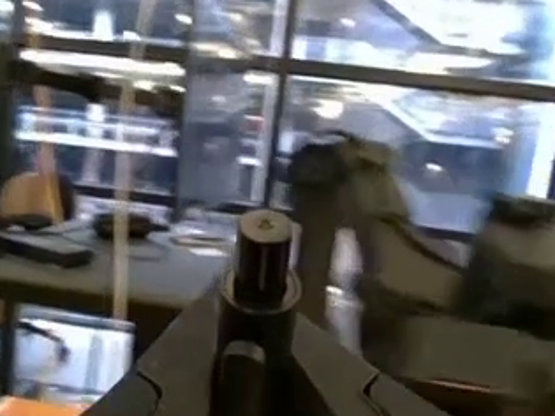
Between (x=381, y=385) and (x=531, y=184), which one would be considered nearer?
(x=381, y=385)

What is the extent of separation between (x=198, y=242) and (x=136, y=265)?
0.28 meters

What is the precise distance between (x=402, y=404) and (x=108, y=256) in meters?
1.11

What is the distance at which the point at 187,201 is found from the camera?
93.2cm

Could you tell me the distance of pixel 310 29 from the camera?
3.33 m

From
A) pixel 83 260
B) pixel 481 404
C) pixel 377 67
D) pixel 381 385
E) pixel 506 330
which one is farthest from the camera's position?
pixel 377 67

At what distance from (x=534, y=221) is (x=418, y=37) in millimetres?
3208

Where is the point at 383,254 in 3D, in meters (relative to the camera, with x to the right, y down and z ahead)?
(0.071, 0.033, 0.413)

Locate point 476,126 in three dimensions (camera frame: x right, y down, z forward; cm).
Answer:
(107.2, -44.8, 336.8)

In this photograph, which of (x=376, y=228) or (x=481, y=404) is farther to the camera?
(x=376, y=228)

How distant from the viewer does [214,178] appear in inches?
41.45

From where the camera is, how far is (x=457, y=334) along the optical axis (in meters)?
0.26

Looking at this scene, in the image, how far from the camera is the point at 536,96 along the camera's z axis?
131.53 inches

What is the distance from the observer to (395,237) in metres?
0.43

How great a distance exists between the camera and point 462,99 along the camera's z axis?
335.6 cm

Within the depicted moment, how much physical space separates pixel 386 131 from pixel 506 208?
3135 millimetres

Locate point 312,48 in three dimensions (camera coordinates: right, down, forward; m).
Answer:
(0.183, -0.903, 3.342)

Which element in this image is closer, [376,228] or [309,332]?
[309,332]

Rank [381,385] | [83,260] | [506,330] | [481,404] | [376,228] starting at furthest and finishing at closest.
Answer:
[83,260] > [376,228] > [506,330] > [481,404] > [381,385]

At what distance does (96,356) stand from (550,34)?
299.3 cm

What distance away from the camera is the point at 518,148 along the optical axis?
3.37 meters

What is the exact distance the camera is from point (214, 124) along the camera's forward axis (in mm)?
1030

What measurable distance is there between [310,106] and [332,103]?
4.71 inches
